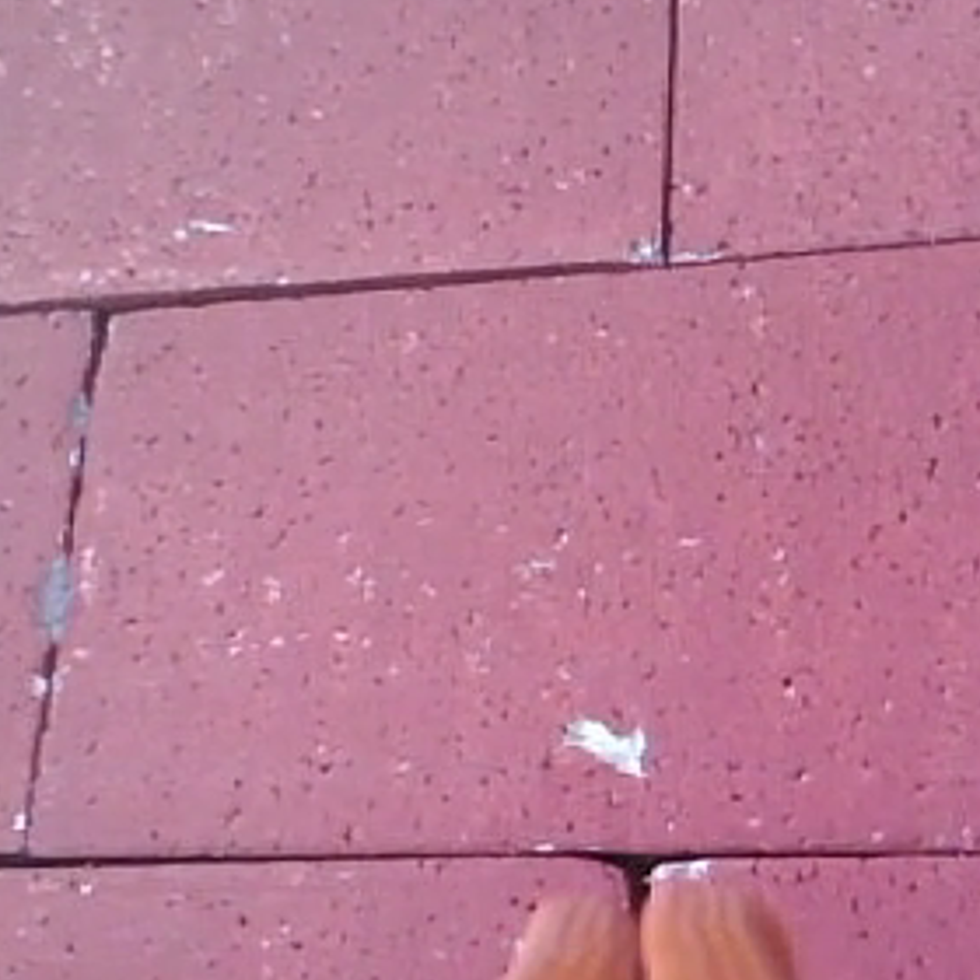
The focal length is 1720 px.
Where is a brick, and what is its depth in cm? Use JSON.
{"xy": [890, 533], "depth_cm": 32.0}
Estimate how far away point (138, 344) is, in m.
0.37
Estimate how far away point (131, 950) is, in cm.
32.8
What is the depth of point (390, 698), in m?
0.33
